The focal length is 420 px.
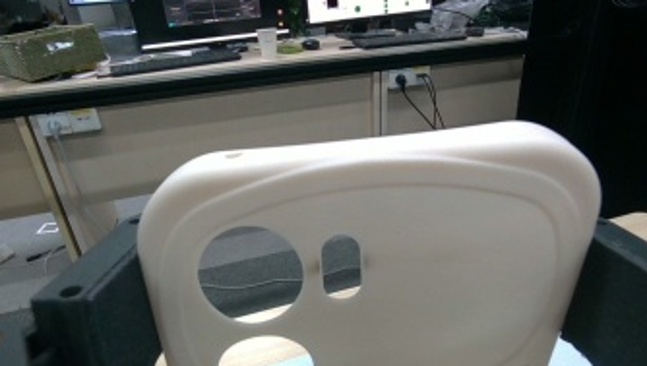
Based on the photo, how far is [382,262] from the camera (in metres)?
0.075

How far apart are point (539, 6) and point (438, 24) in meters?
0.731

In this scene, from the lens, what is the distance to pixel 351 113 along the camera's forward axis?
5.525 ft

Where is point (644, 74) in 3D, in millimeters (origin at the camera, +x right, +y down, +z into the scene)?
(872, -295, 1137)

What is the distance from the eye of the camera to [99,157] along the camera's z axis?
152.8 centimetres

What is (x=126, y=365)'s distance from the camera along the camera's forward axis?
2.77 inches

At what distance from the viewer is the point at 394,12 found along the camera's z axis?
6.276 ft

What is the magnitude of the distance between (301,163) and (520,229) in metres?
0.041

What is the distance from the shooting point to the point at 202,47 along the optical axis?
1793 millimetres

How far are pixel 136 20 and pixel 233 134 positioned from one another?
2.017 feet

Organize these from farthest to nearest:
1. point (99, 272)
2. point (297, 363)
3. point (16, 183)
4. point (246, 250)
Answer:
point (246, 250) → point (16, 183) → point (297, 363) → point (99, 272)

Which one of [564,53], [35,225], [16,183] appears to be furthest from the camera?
[35,225]

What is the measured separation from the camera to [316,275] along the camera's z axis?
7.5 cm

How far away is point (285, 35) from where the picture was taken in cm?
184.8

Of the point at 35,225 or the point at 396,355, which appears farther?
the point at 35,225

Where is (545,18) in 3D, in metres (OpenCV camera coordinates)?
(0.638, -0.473, 1.212)

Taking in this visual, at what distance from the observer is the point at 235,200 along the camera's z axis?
0.069 metres

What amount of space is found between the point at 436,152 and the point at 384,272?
0.92 inches

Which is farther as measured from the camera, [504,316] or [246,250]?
[246,250]

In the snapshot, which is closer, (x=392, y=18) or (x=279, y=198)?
(x=279, y=198)

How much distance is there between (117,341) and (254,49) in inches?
68.91

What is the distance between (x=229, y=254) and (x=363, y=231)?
5.905 ft

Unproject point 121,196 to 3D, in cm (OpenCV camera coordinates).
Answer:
(-77.9, 5.3, 161.8)
